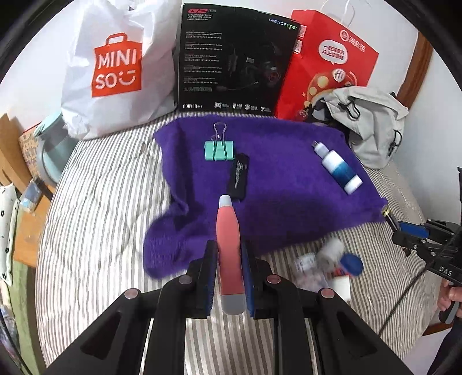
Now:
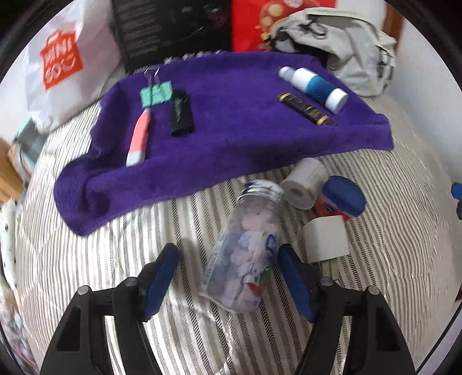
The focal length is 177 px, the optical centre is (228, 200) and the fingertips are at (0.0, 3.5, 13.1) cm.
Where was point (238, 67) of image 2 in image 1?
[282, 134]
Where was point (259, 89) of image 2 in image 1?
[299, 162]
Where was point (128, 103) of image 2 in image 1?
[187, 147]
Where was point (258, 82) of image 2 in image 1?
[298, 154]
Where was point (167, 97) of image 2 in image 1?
[228, 156]
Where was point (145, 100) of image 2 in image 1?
[208, 152]
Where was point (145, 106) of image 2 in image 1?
[208, 159]
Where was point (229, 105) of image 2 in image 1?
[277, 176]
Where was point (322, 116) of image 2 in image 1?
[343, 198]
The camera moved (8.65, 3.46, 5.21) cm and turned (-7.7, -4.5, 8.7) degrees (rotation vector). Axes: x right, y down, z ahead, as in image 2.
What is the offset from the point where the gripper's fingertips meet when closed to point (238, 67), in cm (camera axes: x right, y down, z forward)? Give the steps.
Same point in image 1: (282, 134)
Lens distortion: too large to triangulate
Depth by eye ≈ 22.5 cm
Right of the camera ≈ 1.6 cm
Down from the camera ≈ -21.1 cm
Offset = (right, down, depth) − fingertips = (1.6, -21.1, 22.5) − (0.0, 3.5, 13.1) = (1.6, -24.6, 9.4) cm
Would closing now pinch that exact spot? no
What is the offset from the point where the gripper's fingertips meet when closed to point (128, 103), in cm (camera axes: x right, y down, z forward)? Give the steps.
Same point in image 1: (187, 147)
Lens distortion: too large to triangulate
Depth by eye ≈ 19.5 cm
Right of the camera ≈ -14.1 cm
Down from the camera ≈ -13.8 cm
Offset = (right, down, depth) − fingertips = (-14.1, -13.8, 19.5) − (0.0, 3.5, 13.1) = (-14.1, -17.3, 6.4) cm
Would closing now pinch that exact spot? no
